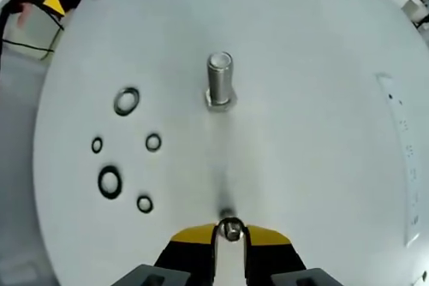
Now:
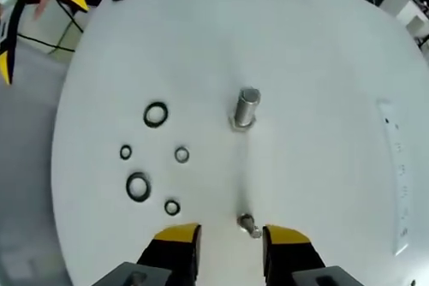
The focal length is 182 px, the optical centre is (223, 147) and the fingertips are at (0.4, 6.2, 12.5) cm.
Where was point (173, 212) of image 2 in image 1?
[146, 209]
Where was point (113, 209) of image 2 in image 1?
[89, 209]
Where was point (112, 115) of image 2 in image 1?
[85, 107]
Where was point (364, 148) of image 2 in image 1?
[365, 127]
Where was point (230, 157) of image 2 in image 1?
[208, 142]
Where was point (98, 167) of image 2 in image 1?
[72, 163]
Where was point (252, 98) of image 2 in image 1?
[221, 64]
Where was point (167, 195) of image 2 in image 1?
[139, 190]
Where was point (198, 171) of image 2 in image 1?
[172, 160]
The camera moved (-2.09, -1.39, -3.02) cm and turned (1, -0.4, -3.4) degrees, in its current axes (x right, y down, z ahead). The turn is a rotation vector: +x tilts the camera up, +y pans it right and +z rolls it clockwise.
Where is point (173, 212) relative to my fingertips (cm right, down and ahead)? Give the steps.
Match in image 1: (146, 209)
Lens distortion: too large to triangulate
Estimated depth ~ 18.9 cm
Right of the camera ~ -5.6 cm
Down from the camera ~ 7.3 cm
Offset = (right, down, depth) - fingertips = (-5.6, 7.3, 18.9) - (0.4, 6.2, 12.5) = (-6.0, 1.1, 6.4) cm
Would the fingertips close on that exact spot? no
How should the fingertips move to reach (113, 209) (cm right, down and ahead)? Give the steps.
Match in image 1: (89, 209)
Lens distortion: too large to triangulate
Estimated depth ~ 18.6 cm
Right of the camera ~ -13.6 cm
Down from the camera ~ 7.6 cm
Offset = (right, down, depth) - fingertips = (-13.6, 7.6, 18.6) - (0.4, 6.2, 12.5) = (-14.0, 1.4, 6.1) cm
Would the fingertips close on that exact spot? no
